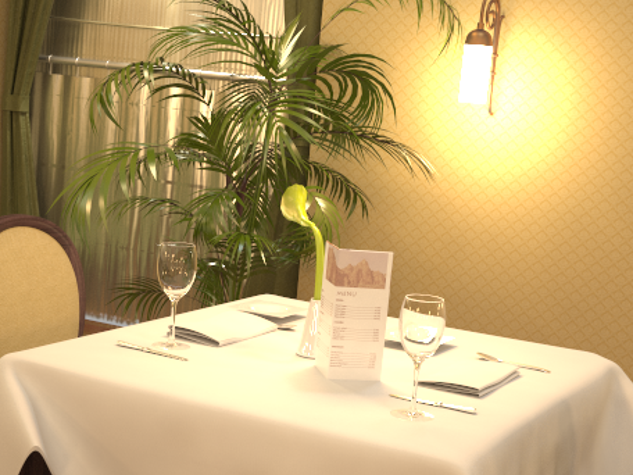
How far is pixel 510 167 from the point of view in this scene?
17.3 feet

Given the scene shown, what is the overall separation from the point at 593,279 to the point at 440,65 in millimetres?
1133

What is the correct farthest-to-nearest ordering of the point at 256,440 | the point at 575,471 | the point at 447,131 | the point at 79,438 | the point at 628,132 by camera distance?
the point at 447,131, the point at 628,132, the point at 575,471, the point at 79,438, the point at 256,440

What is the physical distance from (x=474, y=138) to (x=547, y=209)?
45cm

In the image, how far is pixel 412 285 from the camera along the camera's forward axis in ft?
18.1

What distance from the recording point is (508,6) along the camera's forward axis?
5.21 meters

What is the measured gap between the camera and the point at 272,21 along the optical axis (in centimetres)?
599

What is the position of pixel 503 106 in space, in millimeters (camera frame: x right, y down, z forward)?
(794, -556, 5255)

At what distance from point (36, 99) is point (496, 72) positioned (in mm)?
2658

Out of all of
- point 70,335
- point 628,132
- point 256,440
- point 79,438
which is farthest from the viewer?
point 628,132

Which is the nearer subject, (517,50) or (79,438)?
(79,438)

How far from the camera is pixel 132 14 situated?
6352 millimetres

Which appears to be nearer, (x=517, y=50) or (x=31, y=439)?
(x=31, y=439)

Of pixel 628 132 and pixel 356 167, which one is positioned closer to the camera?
pixel 628 132

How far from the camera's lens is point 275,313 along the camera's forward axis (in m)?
3.09

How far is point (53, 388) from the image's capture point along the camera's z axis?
2.45 meters

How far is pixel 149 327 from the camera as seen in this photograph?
2896 mm

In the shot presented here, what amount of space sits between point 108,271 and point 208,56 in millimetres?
1251

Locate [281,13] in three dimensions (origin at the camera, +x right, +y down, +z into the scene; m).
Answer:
(-0.17, -1.07, 5.96)

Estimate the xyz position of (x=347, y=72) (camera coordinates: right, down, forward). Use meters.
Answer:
(0.12, -0.65, 4.89)

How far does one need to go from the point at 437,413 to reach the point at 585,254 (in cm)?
292

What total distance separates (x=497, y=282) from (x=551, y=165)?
55 centimetres

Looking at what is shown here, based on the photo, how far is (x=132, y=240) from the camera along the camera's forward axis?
639 centimetres
